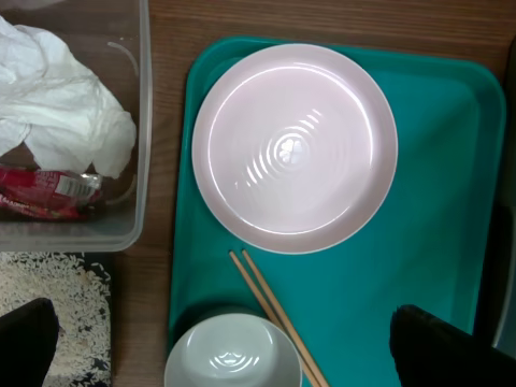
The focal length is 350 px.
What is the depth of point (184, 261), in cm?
33.4
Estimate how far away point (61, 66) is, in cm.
28.9
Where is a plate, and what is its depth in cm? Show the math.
Pixel: (295, 144)
Opposite edges: (295, 44), (295, 253)
Span in pixels = 253 - 44 = 209 px
Actual span ≈ 18.6 cm
Depth = focal length · actual span / span in pixels = 350 · 18.6 / 209 = 31.1 cm
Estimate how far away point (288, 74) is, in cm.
31.4
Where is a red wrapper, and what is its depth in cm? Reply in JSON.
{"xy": [44, 194], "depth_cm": 30.2}
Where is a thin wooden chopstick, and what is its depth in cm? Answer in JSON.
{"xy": [240, 267], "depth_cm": 33.6}
